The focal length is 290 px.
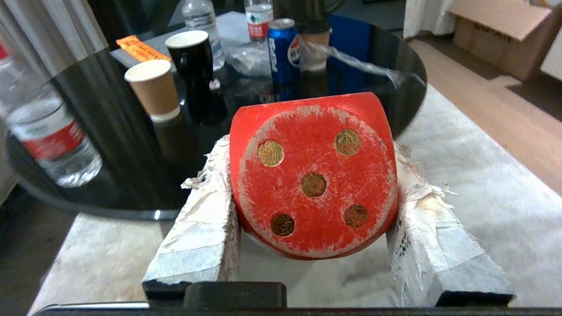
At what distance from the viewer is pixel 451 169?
0.96 metres

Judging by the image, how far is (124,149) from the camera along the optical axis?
51.5 centimetres

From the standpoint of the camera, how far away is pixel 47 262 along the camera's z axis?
0.86 meters

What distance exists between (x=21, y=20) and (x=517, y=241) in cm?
205.3

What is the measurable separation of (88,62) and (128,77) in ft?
1.53

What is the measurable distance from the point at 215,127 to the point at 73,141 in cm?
21.7

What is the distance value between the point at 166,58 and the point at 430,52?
150.7 centimetres

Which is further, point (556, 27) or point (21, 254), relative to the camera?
point (556, 27)

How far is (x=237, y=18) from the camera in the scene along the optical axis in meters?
1.04

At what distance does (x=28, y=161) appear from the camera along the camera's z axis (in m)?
0.51

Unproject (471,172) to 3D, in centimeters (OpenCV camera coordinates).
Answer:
(63.0, 4.9, 94.4)

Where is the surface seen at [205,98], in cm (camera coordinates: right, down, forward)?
(-16.2, -12.7, 62.5)

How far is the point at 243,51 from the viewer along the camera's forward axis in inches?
26.25

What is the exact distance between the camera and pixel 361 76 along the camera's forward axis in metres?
0.63

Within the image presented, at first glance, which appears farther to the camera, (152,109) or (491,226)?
(491,226)

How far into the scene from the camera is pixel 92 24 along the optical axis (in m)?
1.49

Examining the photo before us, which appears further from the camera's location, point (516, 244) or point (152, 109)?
point (516, 244)
